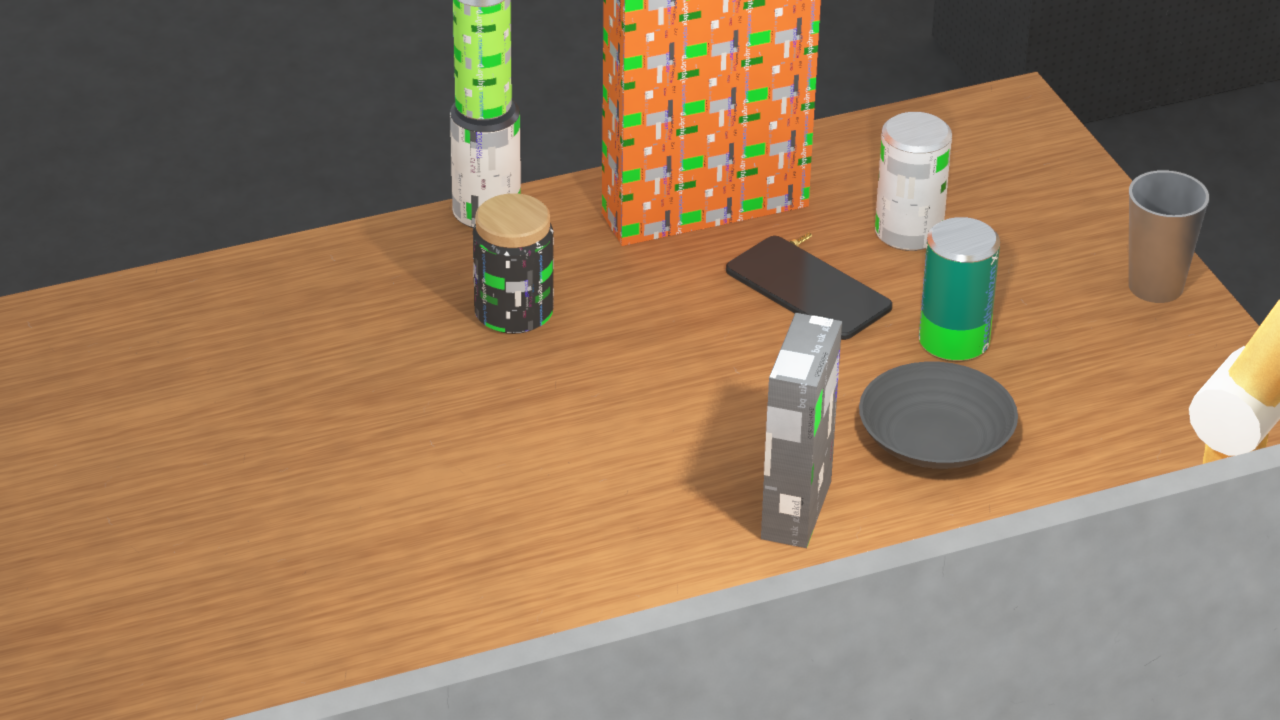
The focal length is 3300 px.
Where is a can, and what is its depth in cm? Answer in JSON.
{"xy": [483, 160], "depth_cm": 312.7}
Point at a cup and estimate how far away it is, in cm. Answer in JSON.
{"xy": [1163, 232], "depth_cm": 304.7}
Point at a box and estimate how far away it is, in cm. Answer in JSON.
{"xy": [800, 429], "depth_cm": 275.2}
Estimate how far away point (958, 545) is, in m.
2.129
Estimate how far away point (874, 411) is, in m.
2.951
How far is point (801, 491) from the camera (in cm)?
279.3
